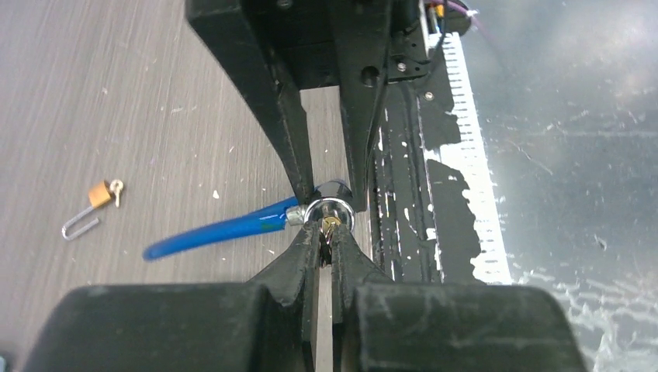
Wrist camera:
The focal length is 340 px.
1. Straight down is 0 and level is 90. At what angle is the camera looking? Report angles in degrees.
22
